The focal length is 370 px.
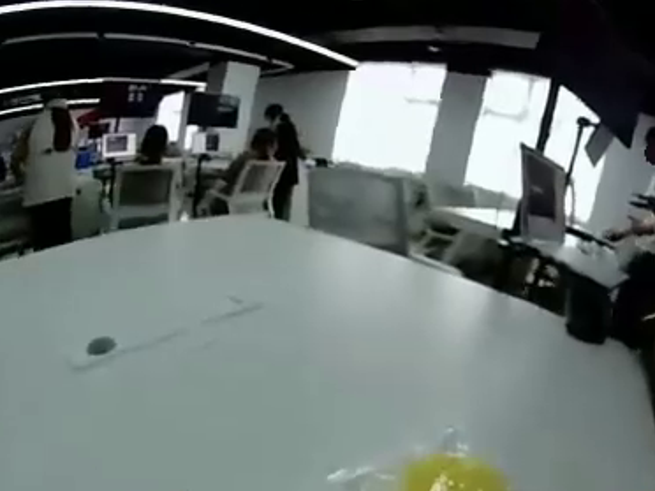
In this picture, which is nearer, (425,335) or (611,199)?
(425,335)

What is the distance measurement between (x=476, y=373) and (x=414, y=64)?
535.4 centimetres

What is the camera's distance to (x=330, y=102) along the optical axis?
18.659 feet

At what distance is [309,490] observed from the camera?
225 mm

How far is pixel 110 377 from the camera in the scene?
0.327m

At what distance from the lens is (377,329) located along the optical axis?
496 millimetres

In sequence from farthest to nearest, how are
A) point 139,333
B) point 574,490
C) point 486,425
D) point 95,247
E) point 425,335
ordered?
point 95,247 > point 425,335 > point 139,333 > point 486,425 > point 574,490

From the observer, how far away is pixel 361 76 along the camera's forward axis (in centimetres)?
535.0

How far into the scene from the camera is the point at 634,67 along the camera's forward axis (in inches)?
30.23

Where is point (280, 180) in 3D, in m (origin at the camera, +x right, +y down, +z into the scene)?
(-0.458, -0.634, 3.548)

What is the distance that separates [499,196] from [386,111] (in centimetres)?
205.2

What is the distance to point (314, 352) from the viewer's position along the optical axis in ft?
1.377

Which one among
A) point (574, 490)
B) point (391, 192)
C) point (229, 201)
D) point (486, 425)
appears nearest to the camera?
point (574, 490)

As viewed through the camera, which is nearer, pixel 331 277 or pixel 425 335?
pixel 425 335

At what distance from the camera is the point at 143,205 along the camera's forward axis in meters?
2.290

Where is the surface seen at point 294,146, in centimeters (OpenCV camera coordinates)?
(-33.1, -94.2, 346.3)

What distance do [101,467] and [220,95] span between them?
11.944 ft

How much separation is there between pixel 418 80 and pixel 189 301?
5180mm

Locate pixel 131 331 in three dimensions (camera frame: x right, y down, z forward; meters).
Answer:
(-0.255, 0.092, 0.420)

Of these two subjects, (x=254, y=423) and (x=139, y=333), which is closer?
(x=254, y=423)

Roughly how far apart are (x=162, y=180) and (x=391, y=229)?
158.7 centimetres

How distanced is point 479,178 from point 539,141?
392.4 cm

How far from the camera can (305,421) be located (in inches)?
11.89
